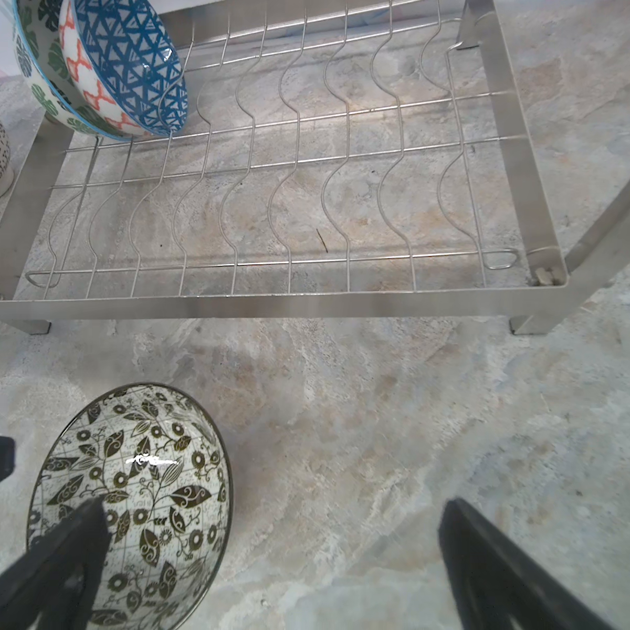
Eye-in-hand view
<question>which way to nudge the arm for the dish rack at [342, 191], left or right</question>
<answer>Right, that's it.</answer>
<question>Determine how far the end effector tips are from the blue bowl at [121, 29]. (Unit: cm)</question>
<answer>Something like 38.3 cm.</answer>
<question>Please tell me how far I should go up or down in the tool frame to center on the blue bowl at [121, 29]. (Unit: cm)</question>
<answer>Go 15.8 cm up.</answer>
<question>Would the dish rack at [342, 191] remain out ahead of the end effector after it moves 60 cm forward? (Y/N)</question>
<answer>N.</answer>
